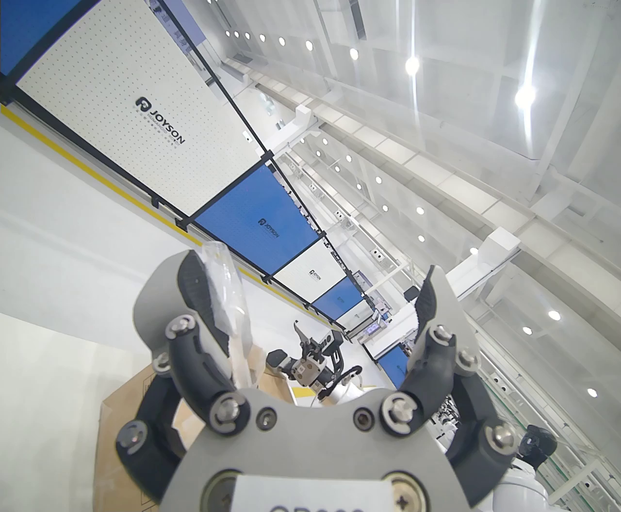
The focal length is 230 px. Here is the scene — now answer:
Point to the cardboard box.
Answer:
(119, 411)

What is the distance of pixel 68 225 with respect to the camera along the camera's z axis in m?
1.171

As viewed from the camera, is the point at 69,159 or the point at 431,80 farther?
the point at 431,80

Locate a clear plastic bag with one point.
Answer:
[226,286]

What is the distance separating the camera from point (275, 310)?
9.825 ft

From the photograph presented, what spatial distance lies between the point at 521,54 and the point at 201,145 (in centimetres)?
812.9

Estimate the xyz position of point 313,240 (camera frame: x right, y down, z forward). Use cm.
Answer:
(-5.1, -21.8, 331.8)

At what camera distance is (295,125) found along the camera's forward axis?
40.913 feet

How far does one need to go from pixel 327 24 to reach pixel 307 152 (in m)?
5.921

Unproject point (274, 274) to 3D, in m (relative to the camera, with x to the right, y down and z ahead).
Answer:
(-0.626, 0.274, 3.395)

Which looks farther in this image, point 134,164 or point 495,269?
point 495,269

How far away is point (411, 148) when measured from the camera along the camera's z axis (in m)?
9.969

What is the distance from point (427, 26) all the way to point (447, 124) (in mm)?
3118

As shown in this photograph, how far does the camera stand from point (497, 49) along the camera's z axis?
5.552 m

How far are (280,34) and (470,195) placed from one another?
12453 mm

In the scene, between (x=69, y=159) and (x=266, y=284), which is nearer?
(x=69, y=159)

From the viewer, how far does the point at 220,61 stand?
13429 mm

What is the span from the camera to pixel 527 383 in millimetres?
9294

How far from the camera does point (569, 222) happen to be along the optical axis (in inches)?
250.40
